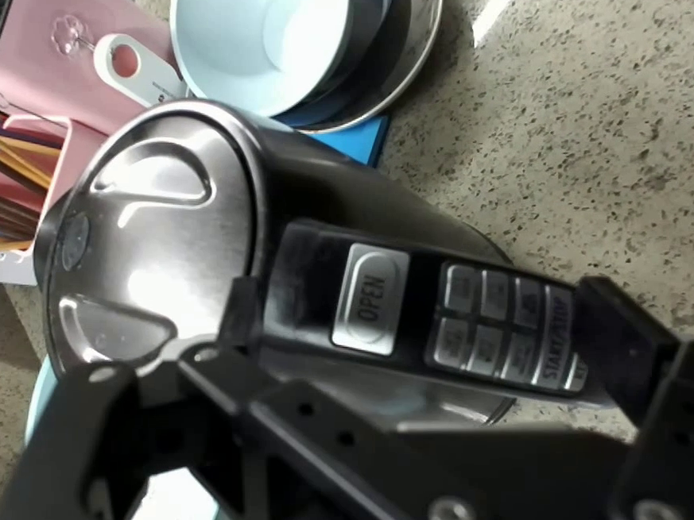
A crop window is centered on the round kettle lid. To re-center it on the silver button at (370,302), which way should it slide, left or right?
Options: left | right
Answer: right
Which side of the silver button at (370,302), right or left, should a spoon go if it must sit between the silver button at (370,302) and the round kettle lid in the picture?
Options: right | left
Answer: left
